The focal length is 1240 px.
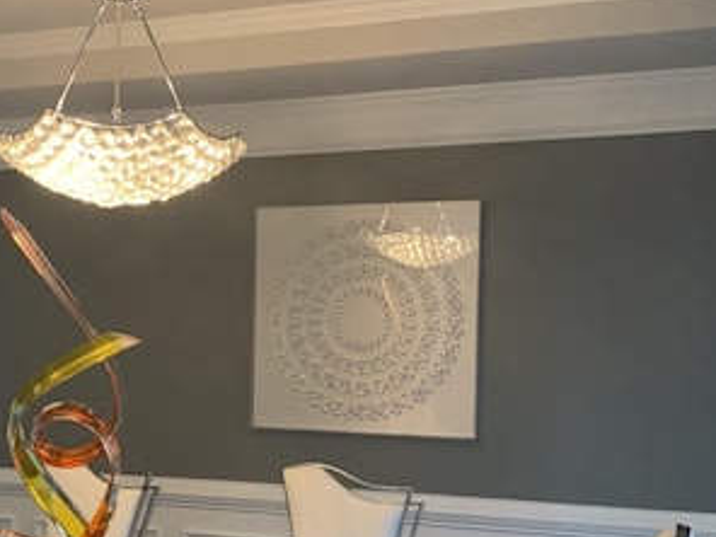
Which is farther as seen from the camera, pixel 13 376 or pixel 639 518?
pixel 13 376

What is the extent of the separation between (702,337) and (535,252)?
0.61 m

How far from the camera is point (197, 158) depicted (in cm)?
315

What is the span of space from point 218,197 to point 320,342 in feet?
2.29

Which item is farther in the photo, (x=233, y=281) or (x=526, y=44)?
(x=233, y=281)

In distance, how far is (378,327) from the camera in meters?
4.50

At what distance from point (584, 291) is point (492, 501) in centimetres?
79

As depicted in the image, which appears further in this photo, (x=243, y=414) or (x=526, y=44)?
(x=243, y=414)

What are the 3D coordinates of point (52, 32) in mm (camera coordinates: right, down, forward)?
(-1061, -819, 4286)

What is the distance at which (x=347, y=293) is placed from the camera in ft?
14.9

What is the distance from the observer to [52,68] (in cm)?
430

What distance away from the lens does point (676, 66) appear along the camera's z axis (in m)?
4.20

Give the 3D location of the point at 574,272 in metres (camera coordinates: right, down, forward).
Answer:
(0.73, 0.02, 4.35)

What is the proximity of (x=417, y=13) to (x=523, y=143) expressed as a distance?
0.71 meters

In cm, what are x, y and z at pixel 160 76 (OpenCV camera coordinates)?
(-67, -65, 422)

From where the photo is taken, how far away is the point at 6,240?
199 inches

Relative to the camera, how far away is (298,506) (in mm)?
3633

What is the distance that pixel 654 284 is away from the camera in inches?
169

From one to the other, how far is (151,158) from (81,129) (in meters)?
0.19

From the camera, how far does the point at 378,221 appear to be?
454 cm

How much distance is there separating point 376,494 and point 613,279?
1240 millimetres
